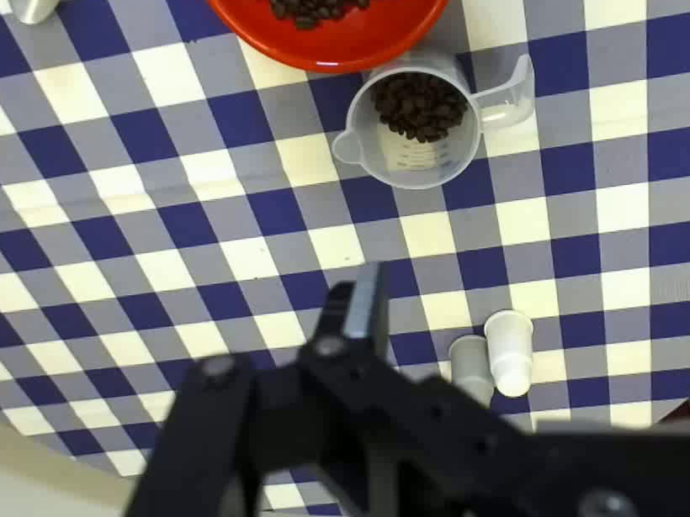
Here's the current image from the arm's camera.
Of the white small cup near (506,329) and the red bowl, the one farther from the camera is the white small cup.
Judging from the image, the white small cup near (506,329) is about 3 inches long.
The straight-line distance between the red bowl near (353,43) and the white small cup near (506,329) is 11 inches.
